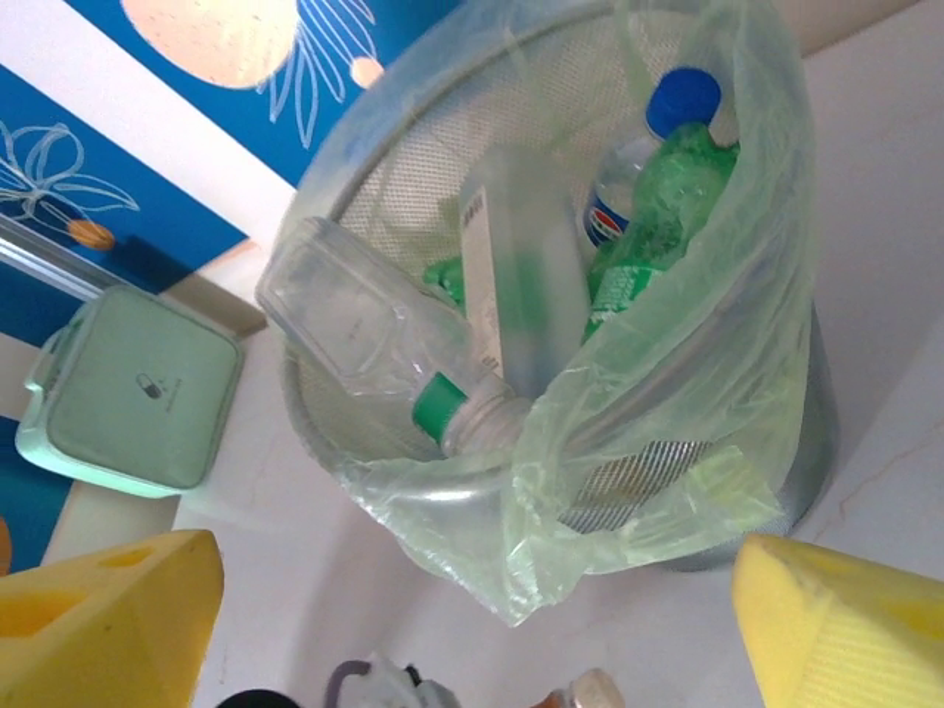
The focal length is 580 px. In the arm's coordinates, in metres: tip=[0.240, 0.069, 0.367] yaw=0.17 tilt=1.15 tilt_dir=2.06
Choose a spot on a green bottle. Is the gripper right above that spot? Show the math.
Green bottle: pixel (671, 192)
Spot straight below the gripper: (819, 688)
Error right in the image ≈ 0.027 m (measured in the arm's xy plane; from this camera angle, the point appears left of the landing spot)
Error up in the image ≈ 0.171 m
Image right, in the arm's axes = (cos(yaw), sin(yaw)) = (cos(0.17), sin(0.17)) = (0.986, 0.169)
Image up, in the arm's axes = (-sin(yaw), cos(yaw)) = (-0.169, 0.986)
Move = error right * image right + error up * image up = 0.027 * (0.986, 0.169) + 0.171 * (-0.169, 0.986) = (-0.002, 0.173) m
Goal = tip + move = (0.240, 0.069) + (-0.002, 0.173) = (0.238, 0.242) m
Distance to move = sqrt((-0.002)^2 + 0.173^2) = 0.173 m
Lined up (within 0.02 m)? 0.173 >= 0.02, so no
